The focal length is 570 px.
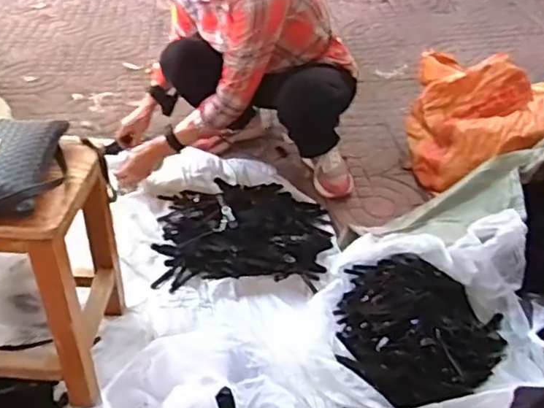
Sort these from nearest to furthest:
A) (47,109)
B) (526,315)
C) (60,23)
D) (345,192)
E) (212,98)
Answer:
(526,315)
(212,98)
(345,192)
(47,109)
(60,23)

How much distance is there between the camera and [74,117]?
1.596 meters

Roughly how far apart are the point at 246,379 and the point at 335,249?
43.4cm

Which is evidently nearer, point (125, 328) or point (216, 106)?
point (125, 328)

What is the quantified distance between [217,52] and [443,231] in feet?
1.990

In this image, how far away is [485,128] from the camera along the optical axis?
1.312 meters

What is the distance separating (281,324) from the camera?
1.077 metres

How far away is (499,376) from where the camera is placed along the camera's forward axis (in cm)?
95.5

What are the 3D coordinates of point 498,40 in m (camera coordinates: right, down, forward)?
(0.776, -0.564, 1.948)

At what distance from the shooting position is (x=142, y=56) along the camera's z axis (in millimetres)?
1884

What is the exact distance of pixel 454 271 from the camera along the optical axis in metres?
1.074

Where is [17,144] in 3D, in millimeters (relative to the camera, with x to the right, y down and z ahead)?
(-344, -81, 761)

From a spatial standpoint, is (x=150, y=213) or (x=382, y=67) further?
(x=382, y=67)

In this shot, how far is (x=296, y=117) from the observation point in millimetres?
1239

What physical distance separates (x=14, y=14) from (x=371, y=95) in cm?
141.8

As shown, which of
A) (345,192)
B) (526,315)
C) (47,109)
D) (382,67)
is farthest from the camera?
(382,67)

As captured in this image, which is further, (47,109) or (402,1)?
(402,1)

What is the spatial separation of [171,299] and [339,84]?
1.931 ft

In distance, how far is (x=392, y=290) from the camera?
103.1cm

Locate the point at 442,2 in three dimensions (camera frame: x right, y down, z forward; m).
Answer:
(0.656, -0.777, 2.168)

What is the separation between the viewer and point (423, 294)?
992mm

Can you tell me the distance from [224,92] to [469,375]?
0.701 meters

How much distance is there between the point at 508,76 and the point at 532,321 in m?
0.617
